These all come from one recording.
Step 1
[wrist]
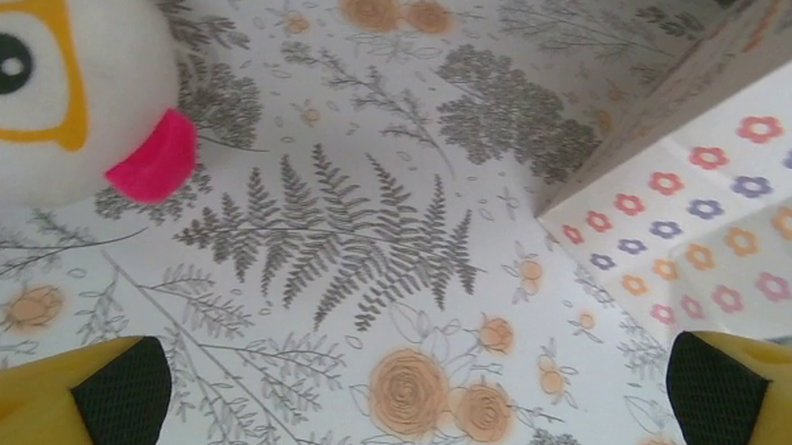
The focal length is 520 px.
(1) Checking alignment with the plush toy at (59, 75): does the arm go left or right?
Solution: Left.
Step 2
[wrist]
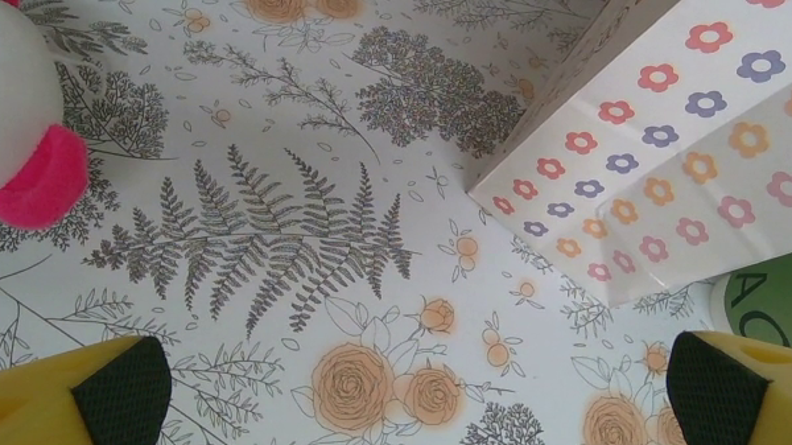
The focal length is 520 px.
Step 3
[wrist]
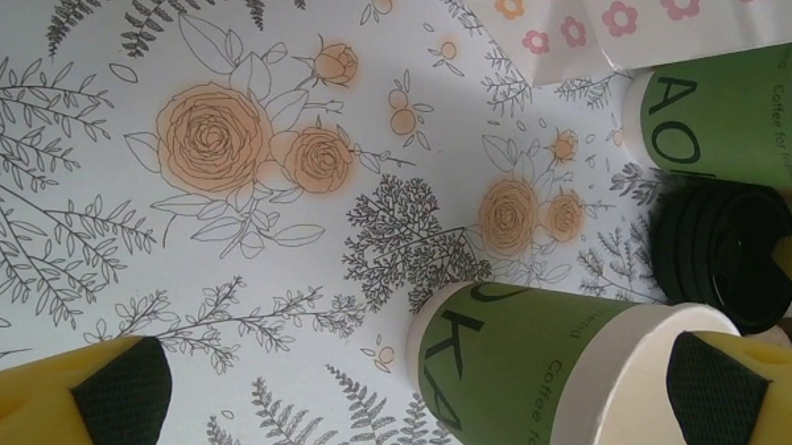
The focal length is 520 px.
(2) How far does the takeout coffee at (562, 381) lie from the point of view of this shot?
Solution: 149 mm.
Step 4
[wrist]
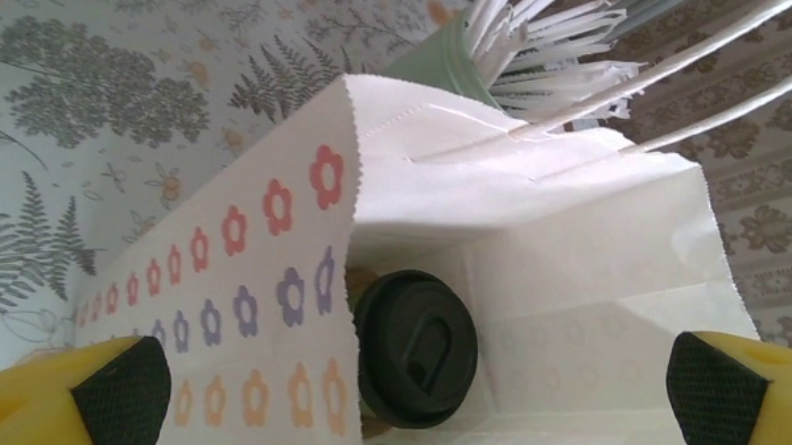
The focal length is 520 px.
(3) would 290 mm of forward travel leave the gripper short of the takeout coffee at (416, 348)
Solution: No.
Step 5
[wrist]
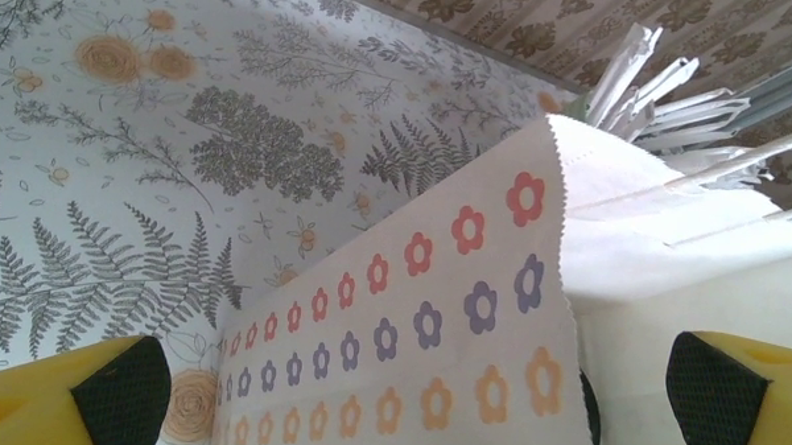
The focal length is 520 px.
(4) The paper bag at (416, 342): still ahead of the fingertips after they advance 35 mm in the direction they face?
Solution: Yes.
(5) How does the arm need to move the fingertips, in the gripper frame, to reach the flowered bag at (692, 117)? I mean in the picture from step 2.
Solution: Right by 113 mm / up by 1 mm / forward by 125 mm.
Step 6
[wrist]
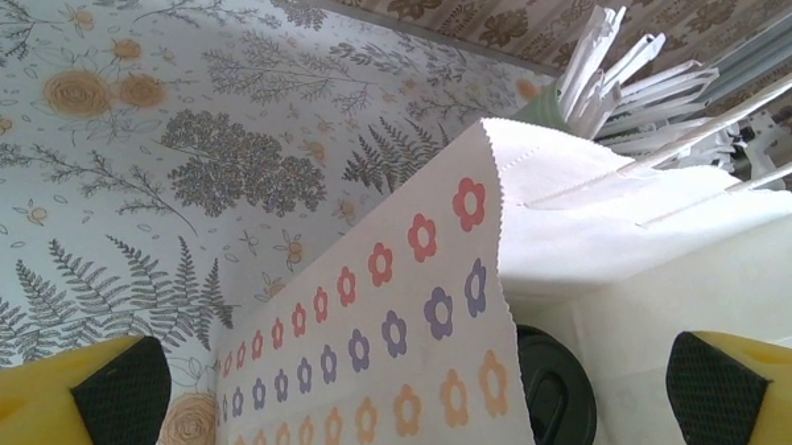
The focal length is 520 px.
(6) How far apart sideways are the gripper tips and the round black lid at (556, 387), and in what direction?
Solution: Right by 84 mm.
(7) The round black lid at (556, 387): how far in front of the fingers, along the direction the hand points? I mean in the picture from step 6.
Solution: 143 mm.
